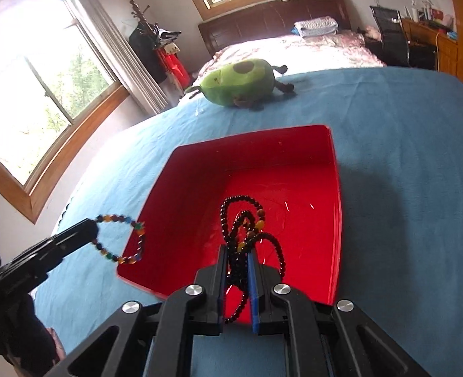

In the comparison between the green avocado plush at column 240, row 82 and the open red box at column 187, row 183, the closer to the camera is the open red box.
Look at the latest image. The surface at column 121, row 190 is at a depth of 473 mm.
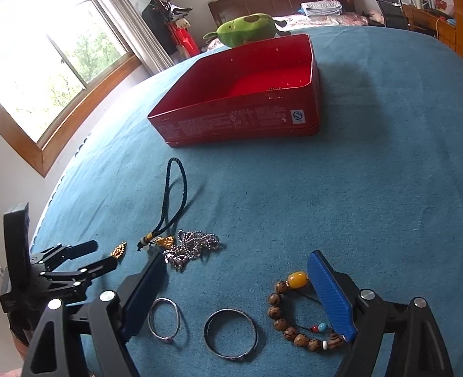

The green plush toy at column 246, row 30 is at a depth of 470 mm.
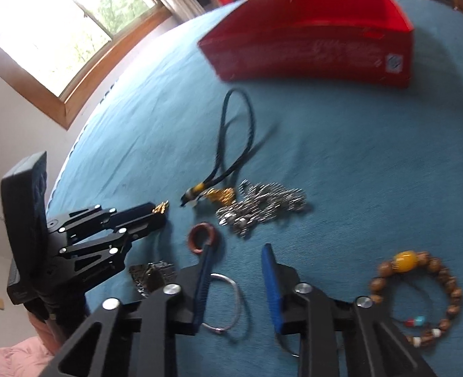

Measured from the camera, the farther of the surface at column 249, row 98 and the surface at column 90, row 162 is the surface at column 90, row 162.
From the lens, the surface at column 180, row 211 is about 196 mm away.
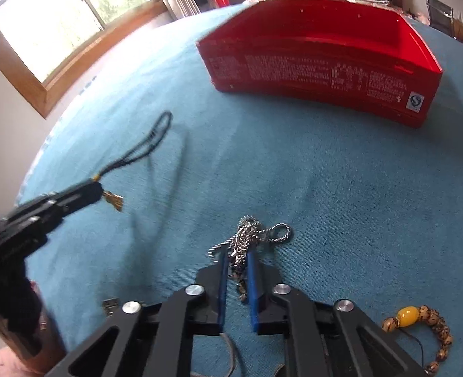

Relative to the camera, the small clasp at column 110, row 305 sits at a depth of 138 mm.
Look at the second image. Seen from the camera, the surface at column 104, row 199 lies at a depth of 344 mm.
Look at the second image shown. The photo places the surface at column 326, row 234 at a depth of 163 mm.
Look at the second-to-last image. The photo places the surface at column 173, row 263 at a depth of 176 mm.
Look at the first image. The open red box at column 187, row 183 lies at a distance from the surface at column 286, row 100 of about 280 mm.
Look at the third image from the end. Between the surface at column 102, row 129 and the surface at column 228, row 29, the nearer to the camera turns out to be the surface at column 228, row 29.
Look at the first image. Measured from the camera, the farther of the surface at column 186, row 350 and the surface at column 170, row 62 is the surface at column 170, row 62.
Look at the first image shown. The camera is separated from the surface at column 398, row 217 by 184 mm.
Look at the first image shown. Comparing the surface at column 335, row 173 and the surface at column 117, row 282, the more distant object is the surface at column 117, row 282.
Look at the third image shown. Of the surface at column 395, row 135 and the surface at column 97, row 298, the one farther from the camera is the surface at column 97, row 298.
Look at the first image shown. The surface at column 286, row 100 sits 419 mm from the camera.
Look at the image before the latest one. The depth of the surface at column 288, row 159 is 164 mm.
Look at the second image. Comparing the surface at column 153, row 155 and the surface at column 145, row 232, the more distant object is the surface at column 153, row 155.
